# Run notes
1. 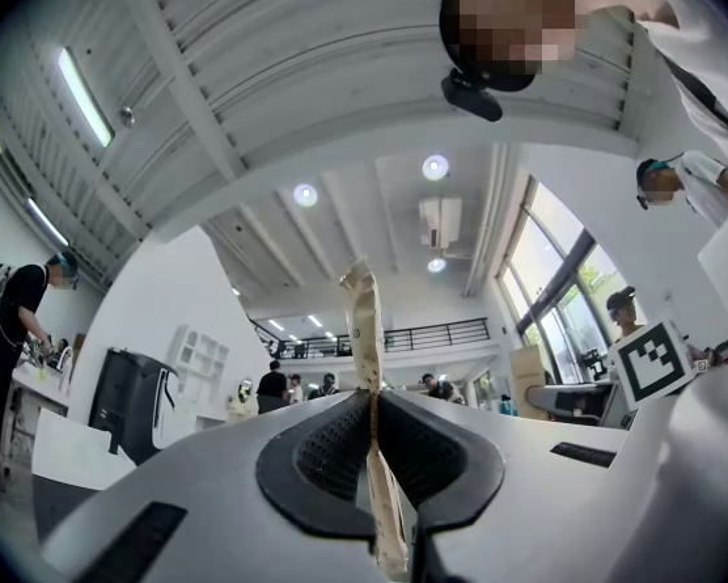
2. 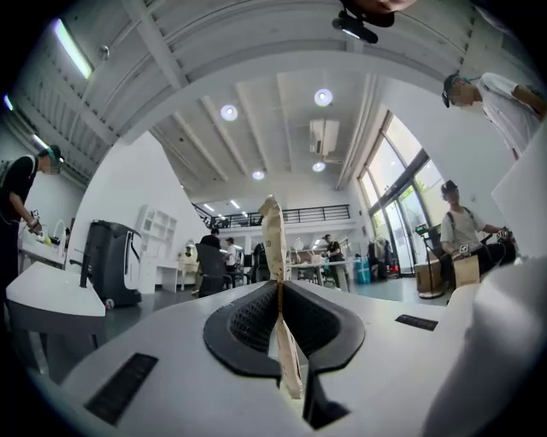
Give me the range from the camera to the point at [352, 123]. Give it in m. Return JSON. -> {"result_m": 3.96}
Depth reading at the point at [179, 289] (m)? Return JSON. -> {"result_m": 2.52}
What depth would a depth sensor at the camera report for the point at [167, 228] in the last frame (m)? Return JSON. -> {"result_m": 2.73}
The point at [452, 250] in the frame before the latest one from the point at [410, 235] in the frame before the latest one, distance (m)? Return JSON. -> {"result_m": 1.43}
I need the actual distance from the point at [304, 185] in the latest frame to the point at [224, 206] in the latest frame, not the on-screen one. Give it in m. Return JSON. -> {"result_m": 5.10}
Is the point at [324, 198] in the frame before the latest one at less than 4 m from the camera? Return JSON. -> {"result": false}
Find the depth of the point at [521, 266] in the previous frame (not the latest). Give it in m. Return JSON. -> {"result_m": 4.09}
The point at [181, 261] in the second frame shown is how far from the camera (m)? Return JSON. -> {"result_m": 2.87}
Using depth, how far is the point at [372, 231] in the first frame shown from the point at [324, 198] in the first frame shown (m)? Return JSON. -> {"result_m": 1.81}
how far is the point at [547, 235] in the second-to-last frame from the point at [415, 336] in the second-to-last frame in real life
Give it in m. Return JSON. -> {"result_m": 4.68}
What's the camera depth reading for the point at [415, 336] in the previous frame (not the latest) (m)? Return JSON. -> {"result_m": 6.34}
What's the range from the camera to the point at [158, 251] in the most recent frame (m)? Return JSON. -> {"result_m": 2.37}
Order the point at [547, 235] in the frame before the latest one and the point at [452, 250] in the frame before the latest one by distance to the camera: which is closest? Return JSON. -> {"result": "point at [547, 235] in the frame before the latest one"}
